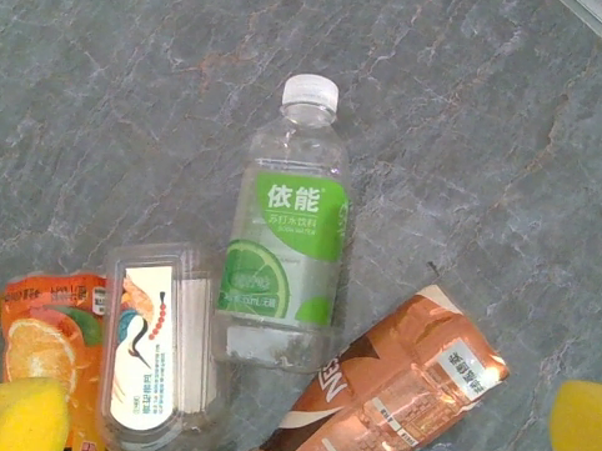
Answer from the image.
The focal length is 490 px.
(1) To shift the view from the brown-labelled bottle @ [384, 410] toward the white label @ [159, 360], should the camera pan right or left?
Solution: left
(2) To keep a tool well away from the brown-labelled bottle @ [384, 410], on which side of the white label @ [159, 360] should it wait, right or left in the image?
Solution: left
